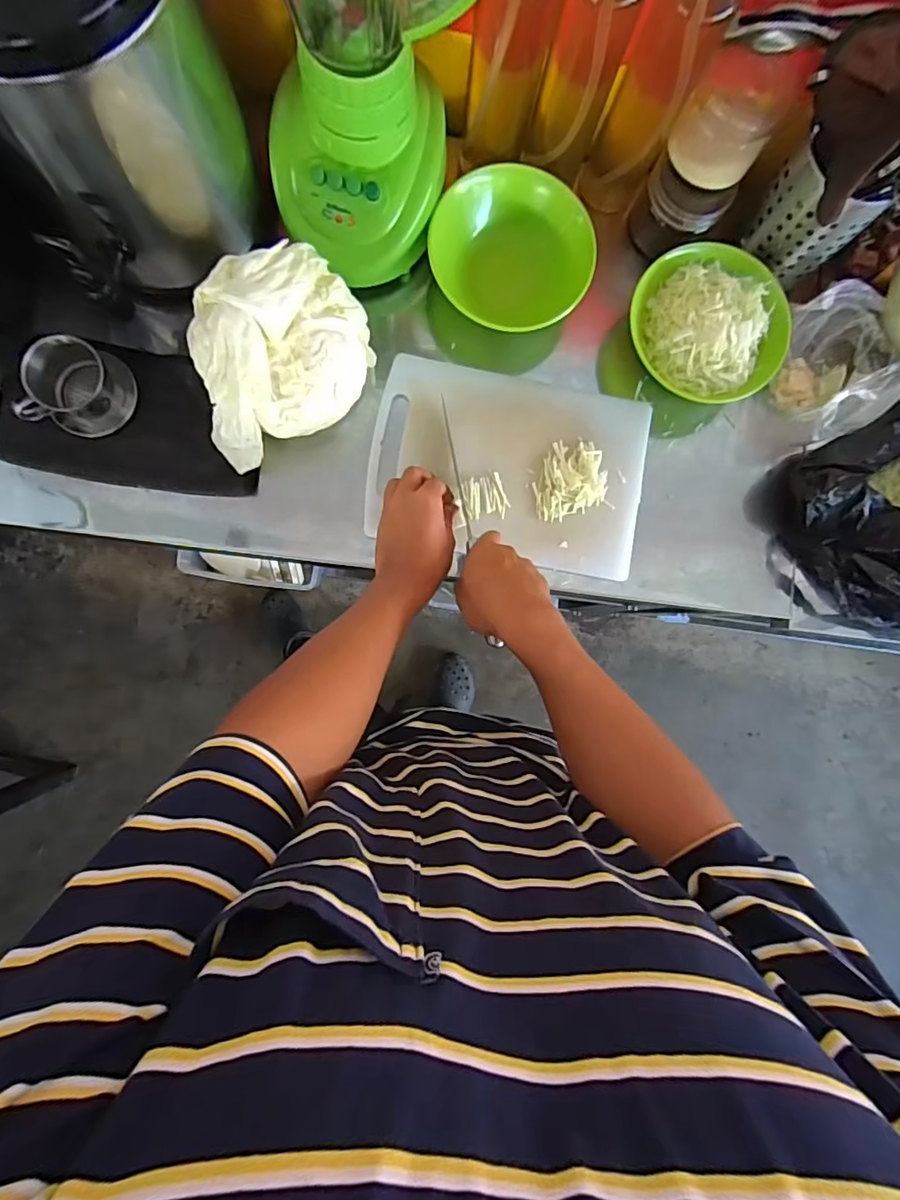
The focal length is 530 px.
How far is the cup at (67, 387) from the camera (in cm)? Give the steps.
Opposite edges: (18, 369), (137, 406)
True size: about 12.4 cm
Size in the image = sqrt((137 - 18)^2 + (406 - 369)^2) = 125 px
Distance = focal length * true size / size in the image = 530 * 12.4 / 125 = 52.6 cm
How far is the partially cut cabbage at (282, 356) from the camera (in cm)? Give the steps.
Opposite edges: (255, 250), (307, 437)
True size: about 19.2 cm
Size in the image = sqrt((307 - 255)^2 + (437 - 250)^2) = 194 px
Distance = focal length * true size / size in the image = 530 * 19.2 / 194 = 52.5 cm
